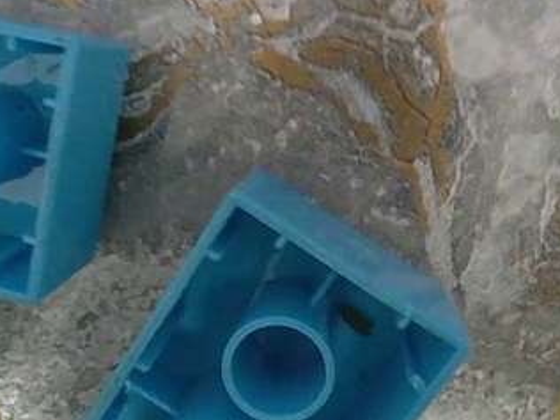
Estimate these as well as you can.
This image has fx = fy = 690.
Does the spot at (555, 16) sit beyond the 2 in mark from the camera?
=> yep
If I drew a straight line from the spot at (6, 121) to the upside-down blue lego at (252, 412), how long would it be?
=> 1.8 in
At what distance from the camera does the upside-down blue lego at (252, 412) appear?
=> 3.1 in
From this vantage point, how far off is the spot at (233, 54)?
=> 3.8 in
